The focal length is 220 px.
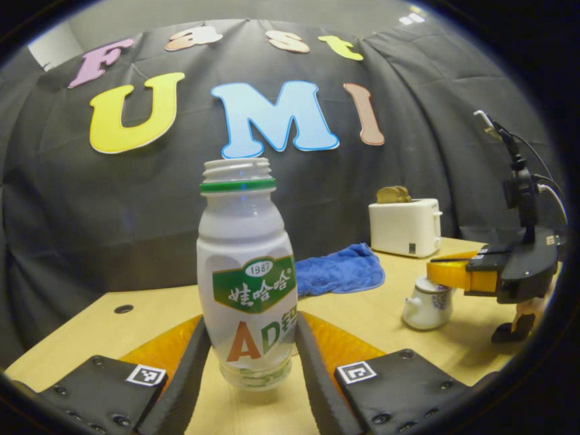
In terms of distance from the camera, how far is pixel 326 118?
60.2 cm

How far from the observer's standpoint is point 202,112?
48.1 centimetres

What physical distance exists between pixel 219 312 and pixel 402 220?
57.7 centimetres

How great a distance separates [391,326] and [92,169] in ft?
2.642

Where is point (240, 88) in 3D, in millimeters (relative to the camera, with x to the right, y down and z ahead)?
(-122, -438, 504)

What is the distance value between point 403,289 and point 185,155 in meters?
0.626

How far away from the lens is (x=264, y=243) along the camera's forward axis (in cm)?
9.0

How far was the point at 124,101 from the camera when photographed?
39.7 cm

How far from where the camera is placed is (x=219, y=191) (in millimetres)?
85

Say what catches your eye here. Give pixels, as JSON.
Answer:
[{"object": "water bottle", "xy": [247, 273]}, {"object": "teapot", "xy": [426, 310]}]

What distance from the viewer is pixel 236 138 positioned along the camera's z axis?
513 mm

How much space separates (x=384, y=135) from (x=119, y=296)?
3.604 ft

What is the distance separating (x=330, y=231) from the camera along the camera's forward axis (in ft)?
2.080

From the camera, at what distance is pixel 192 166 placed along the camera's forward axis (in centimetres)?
48.7

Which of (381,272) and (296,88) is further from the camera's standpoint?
(296,88)

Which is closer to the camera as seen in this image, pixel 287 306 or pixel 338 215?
pixel 287 306

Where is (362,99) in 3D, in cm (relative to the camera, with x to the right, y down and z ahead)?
(30.5, -50.3, 65.4)

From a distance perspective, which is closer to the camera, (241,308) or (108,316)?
(241,308)
